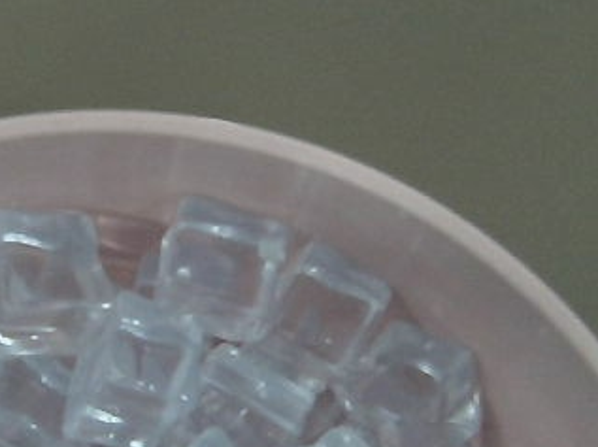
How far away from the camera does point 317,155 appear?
14.2cm

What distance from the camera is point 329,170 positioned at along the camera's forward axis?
14.2cm

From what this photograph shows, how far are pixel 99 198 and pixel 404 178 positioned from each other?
0.104m

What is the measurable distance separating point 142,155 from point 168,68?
101 mm

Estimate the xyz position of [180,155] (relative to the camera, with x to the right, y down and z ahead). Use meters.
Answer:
(-0.020, -0.012, 0.151)

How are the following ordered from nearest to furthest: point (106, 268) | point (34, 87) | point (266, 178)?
point (266, 178) < point (106, 268) < point (34, 87)

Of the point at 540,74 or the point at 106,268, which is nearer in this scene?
the point at 106,268

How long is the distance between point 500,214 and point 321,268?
0.294 ft

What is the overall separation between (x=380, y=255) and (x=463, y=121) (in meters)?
0.094

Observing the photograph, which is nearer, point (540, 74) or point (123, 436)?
point (123, 436)

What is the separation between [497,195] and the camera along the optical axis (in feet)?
0.822

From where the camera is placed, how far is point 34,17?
0.803 feet

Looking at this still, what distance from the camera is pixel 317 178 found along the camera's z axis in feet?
0.481

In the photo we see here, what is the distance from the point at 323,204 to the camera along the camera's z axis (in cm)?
15.9

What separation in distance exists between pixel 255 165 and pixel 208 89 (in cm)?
10.2

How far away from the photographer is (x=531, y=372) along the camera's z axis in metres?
0.161

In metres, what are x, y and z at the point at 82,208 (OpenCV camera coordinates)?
(-0.043, -0.003, 0.173)

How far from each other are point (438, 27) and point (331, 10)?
3.0 cm

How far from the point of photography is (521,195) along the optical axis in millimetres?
251

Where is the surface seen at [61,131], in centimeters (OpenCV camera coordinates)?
(-3.8, -1.5, 13.8)

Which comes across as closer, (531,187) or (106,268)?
(106,268)

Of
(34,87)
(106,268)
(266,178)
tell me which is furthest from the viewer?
(34,87)

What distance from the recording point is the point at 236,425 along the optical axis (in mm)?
176
